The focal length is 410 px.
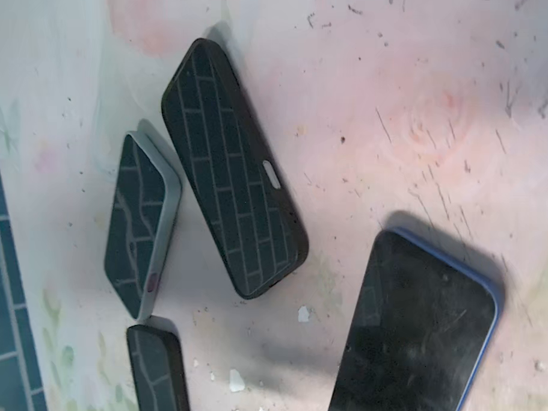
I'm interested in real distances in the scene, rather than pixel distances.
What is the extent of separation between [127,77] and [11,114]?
296mm

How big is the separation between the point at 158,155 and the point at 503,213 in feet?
0.90

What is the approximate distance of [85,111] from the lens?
0.47 metres

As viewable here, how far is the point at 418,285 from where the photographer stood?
18.3cm

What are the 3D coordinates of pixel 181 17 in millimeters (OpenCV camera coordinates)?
(-56, -121, 329)

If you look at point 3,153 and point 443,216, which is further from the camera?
point 3,153

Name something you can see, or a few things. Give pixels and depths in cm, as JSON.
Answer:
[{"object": "phone", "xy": [410, 366], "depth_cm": 19.1}]

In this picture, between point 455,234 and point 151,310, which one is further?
point 151,310

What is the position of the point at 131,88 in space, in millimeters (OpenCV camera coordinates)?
(-106, -88, 395)

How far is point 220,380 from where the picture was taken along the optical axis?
0.34m

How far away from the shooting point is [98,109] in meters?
0.45

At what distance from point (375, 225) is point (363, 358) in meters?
0.07

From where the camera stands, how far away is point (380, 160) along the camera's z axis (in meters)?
0.21

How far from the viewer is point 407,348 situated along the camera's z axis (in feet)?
0.63

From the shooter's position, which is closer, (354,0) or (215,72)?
(354,0)

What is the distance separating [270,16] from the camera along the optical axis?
0.26m

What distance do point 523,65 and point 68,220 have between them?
0.50 meters

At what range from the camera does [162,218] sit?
35.7 centimetres
